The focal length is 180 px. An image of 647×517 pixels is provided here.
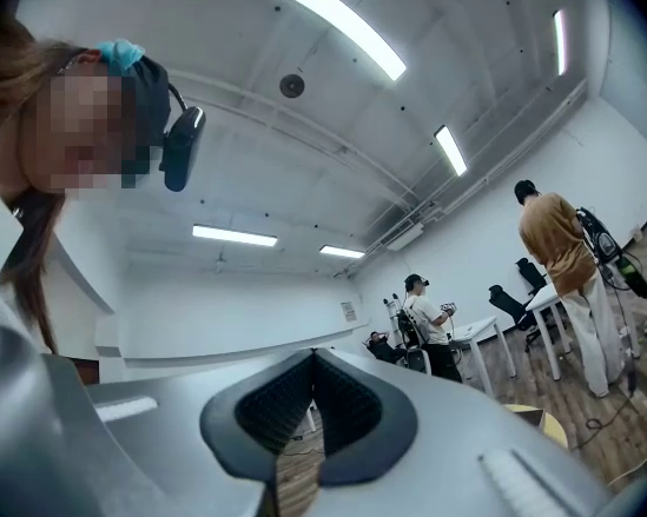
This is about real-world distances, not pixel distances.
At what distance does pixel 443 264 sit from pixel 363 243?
6.201 feet

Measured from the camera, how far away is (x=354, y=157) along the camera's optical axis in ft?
7.931

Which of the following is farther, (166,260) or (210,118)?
(166,260)

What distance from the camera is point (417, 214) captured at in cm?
339.0

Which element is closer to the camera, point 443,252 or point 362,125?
point 362,125

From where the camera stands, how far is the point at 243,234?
7.242 feet

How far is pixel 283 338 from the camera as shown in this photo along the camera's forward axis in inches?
123.20

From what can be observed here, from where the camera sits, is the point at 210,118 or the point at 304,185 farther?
the point at 304,185

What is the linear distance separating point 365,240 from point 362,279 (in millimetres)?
1208

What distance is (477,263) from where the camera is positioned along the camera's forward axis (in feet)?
9.168

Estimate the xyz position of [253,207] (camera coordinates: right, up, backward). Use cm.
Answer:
(-105.9, 78.0, -256.4)

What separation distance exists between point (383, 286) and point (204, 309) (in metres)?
3.968

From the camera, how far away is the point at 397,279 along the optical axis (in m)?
4.120

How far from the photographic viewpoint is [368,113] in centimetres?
195.2

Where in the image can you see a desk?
(545, 298)

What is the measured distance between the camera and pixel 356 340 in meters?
4.111

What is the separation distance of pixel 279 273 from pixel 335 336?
6.235 ft

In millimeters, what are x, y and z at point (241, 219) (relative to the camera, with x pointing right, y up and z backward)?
(-1306, 623, -2639)
